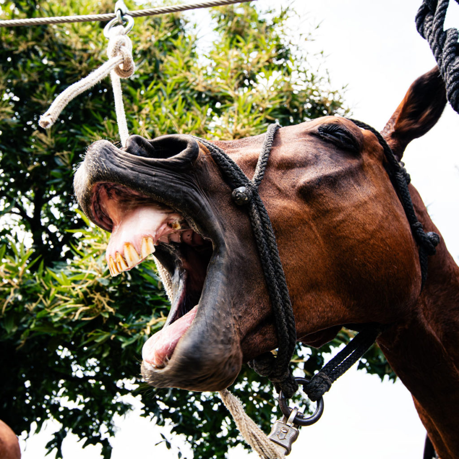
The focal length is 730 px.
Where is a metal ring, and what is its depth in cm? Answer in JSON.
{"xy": [300, 415], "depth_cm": 97.0}
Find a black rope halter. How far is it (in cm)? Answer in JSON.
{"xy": [278, 275], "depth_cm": 84.7}
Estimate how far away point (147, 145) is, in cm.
82.2
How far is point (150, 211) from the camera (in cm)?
81.3
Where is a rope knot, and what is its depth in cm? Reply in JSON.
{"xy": [122, 51], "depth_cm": 110.1}
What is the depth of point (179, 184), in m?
0.795
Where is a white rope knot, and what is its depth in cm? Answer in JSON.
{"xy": [110, 67], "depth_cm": 105.2}
